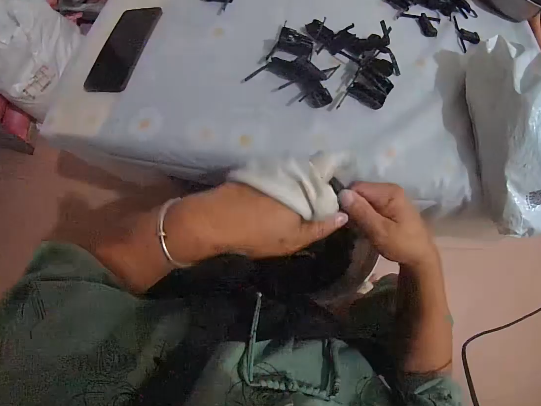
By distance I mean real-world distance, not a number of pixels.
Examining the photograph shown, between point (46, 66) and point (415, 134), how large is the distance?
3.372ft

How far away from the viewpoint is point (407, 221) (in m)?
0.271

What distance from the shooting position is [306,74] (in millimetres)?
355

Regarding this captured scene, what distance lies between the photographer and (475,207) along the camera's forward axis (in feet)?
1.134

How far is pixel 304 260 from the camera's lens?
0.672 metres

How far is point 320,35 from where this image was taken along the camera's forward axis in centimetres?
36.9

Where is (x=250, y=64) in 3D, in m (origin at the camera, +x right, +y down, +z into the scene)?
(-0.029, -0.180, 0.370)

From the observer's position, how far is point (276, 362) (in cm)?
25.0

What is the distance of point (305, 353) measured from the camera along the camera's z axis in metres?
0.272

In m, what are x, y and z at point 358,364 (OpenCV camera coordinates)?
(0.084, 0.166, 0.268)

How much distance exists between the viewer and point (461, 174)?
1.101ft

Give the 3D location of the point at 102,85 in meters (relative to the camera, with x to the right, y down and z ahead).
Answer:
(-0.238, -0.156, 0.353)

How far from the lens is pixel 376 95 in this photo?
35.2 cm

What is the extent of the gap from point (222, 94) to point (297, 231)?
0.206m
